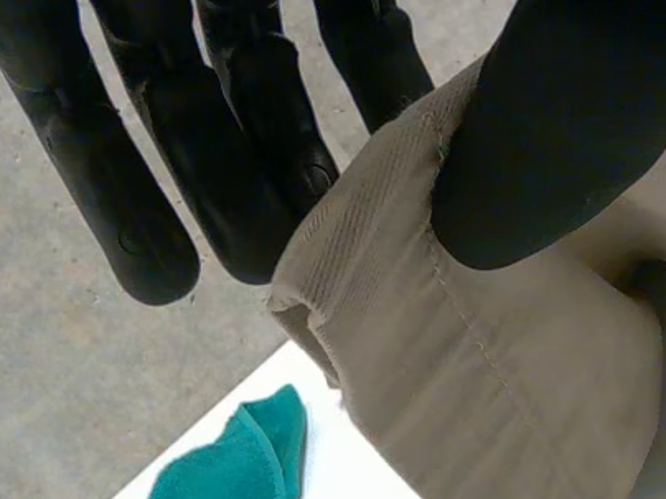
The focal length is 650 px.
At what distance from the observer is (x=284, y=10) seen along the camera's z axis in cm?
66.0

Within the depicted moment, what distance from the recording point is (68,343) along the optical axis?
0.622 meters

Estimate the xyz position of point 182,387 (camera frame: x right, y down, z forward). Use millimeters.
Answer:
(-155, 143, 656)

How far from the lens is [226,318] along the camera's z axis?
664mm

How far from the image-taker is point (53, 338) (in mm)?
618

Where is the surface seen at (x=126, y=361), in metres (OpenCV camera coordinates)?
(-0.207, 0.112, 0.638)

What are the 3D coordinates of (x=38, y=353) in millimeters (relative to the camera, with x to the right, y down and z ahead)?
(-284, 100, 615)

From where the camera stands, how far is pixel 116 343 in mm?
634

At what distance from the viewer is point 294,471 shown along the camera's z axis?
0.399m

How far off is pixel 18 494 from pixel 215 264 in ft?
0.978

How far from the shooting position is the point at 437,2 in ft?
2.311

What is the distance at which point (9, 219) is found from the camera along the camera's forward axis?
0.600m

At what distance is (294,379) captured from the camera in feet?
1.887

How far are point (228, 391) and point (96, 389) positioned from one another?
5.16 inches

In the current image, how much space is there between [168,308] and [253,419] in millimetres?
229

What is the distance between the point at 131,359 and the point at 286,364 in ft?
0.518
